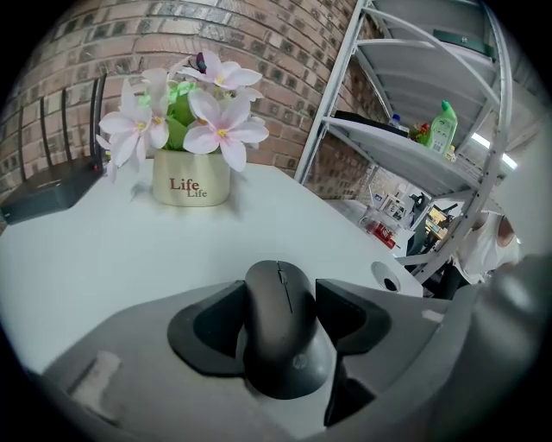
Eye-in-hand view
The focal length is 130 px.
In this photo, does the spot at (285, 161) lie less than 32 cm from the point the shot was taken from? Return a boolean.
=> False
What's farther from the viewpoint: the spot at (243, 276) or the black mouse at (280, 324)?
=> spot at (243, 276)
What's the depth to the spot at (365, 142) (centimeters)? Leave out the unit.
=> 53.3
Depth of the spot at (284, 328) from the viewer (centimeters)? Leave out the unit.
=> 6.6
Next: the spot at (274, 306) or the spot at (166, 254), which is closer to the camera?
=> spot at (274, 306)
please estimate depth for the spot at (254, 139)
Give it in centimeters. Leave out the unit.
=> 10.6
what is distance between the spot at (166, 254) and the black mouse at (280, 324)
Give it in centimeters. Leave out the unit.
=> 12.5
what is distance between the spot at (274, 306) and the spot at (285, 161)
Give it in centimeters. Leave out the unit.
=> 57.3
